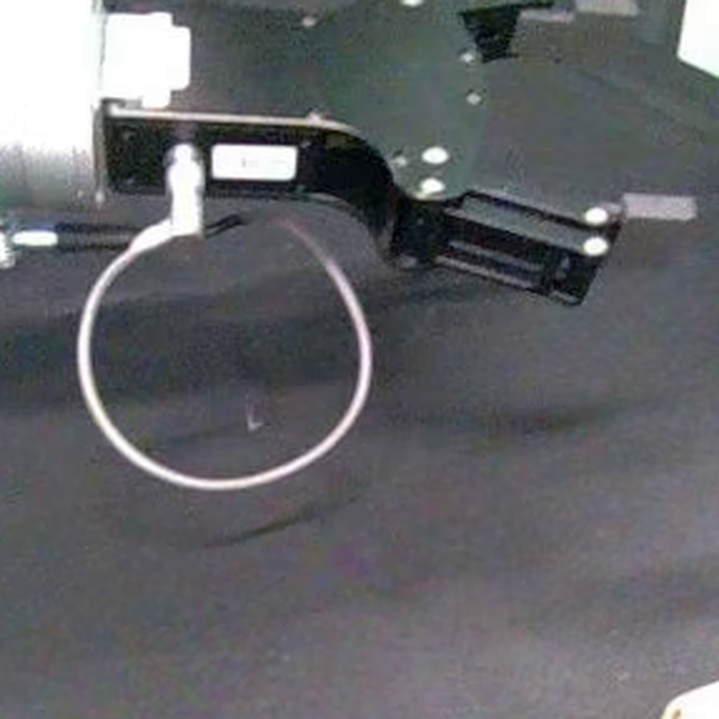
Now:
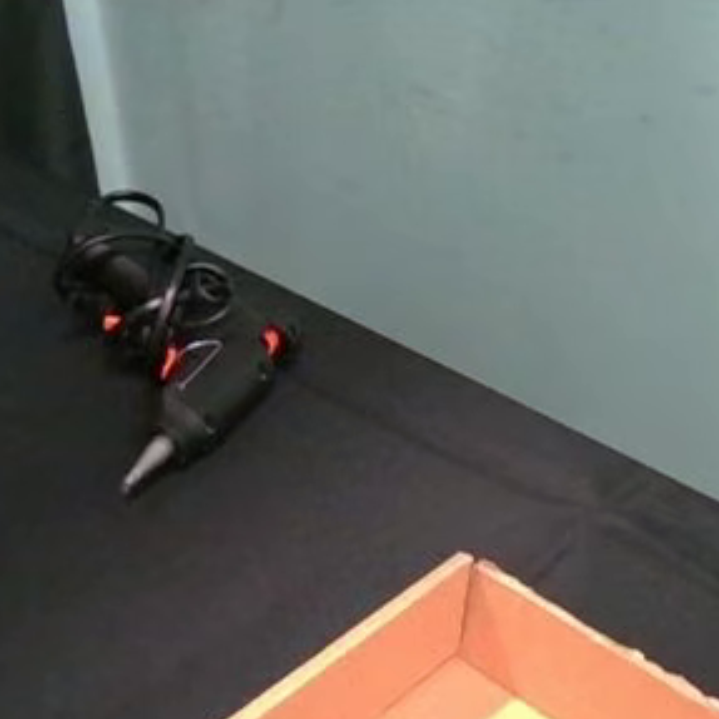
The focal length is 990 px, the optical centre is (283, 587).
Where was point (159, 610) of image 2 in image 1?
out of view
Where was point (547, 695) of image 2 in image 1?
out of view
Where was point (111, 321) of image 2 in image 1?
out of view
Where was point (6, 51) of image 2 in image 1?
out of view
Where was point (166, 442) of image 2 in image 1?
out of view
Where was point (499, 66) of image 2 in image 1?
out of view
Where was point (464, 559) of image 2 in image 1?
out of view
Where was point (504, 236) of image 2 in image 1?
out of view
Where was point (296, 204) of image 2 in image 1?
out of view
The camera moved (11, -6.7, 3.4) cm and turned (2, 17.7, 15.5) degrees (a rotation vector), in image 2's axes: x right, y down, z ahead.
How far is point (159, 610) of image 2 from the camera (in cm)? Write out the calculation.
In image 1: out of view, so can't triangulate
Depth by eye ~ 32.5 cm
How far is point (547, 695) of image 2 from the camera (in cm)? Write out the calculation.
In image 1: out of view, so can't triangulate
Depth by eye ~ 28.9 cm
